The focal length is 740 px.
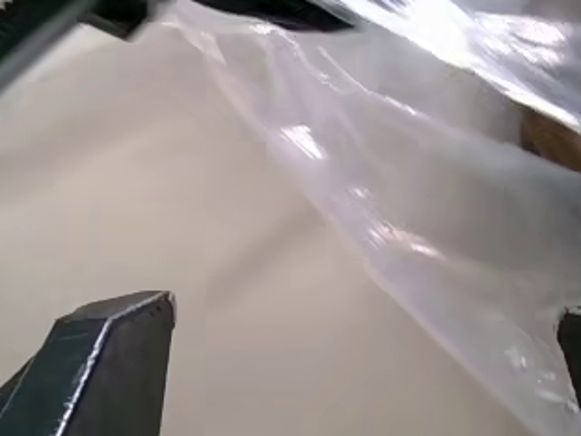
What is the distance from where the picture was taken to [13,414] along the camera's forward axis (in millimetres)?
64

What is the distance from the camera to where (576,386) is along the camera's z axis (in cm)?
9.5

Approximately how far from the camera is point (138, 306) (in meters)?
0.087

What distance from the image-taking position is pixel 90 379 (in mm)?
68

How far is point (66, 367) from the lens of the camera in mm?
69

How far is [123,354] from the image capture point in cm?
7.8

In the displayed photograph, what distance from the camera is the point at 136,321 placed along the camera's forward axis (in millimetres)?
83

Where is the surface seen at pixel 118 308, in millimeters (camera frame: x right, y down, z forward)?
(-20, 11, 84)

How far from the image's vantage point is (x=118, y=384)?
75mm

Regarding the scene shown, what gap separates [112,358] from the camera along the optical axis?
74mm
